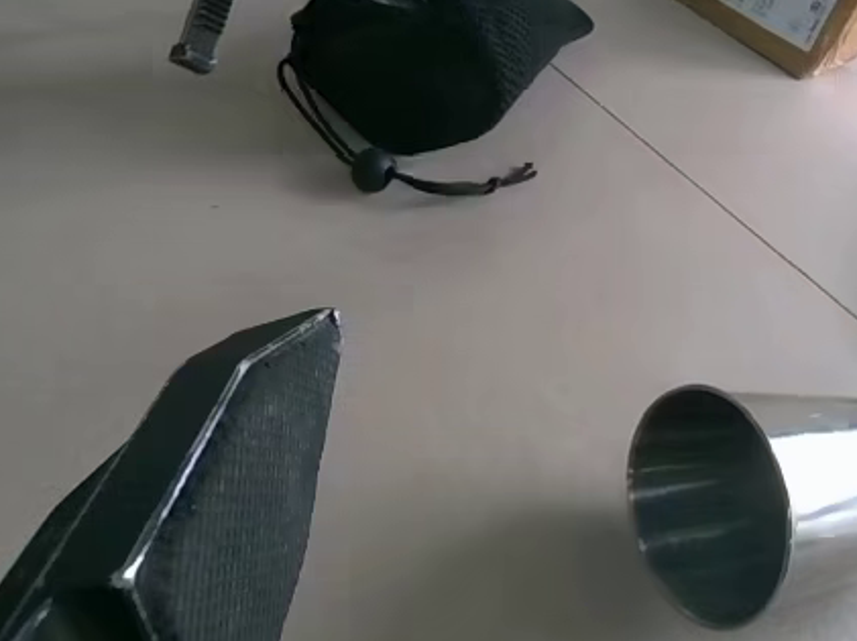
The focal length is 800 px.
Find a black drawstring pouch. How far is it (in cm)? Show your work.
Pixel: (428, 78)
Edges: (282, 67), (532, 81)
Size in pixels = √((532 − 282)² + (81 − 67)²) = 250 px
True size ≈ 9.7 cm
Depth = focal length × true size ÷ size in pixels = 800 × 9.7 ÷ 250 = 31.0 cm
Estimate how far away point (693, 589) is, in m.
0.202
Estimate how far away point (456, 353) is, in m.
0.244
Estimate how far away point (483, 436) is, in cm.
22.4
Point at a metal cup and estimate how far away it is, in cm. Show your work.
Pixel: (803, 528)
Edges: (762, 395), (795, 599)
Size in pixels = √((795 − 762)² + (599 − 395)²) = 207 px
True size ≈ 4.8 cm
Depth = focal length × true size ÷ size in pixels = 800 × 4.8 ÷ 207 = 18.6 cm
